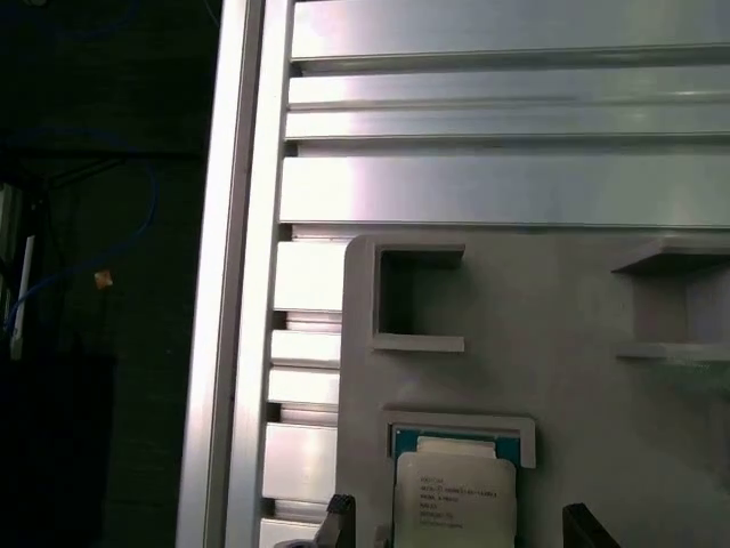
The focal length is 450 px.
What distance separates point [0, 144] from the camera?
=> Roughly 1103 mm.
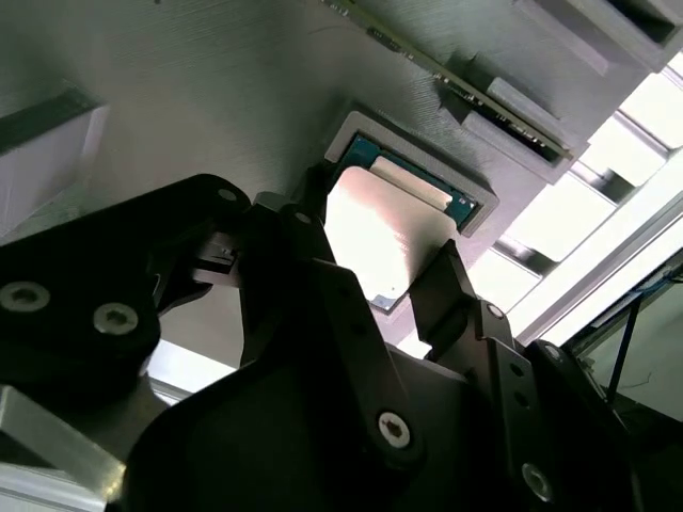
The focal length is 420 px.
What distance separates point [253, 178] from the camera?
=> Roughly 148 mm.
